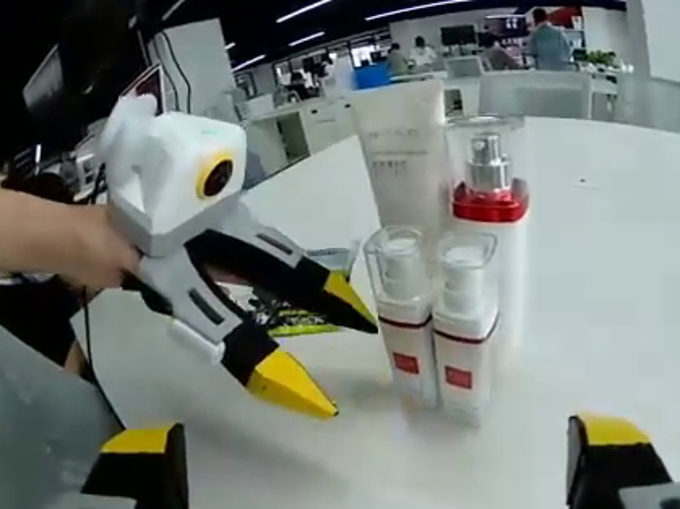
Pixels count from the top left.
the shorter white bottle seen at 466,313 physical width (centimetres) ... 2.8
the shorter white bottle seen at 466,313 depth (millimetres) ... 143
